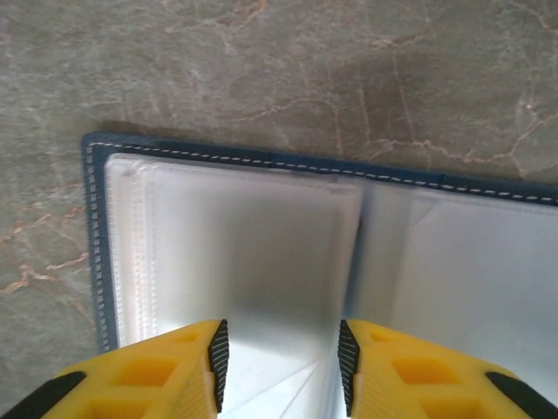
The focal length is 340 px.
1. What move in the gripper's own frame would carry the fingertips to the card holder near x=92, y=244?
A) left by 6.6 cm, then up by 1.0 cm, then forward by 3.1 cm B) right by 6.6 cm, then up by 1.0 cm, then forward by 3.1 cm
A) left by 6.6 cm, then up by 1.0 cm, then forward by 3.1 cm
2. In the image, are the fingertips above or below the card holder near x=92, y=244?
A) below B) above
A) below
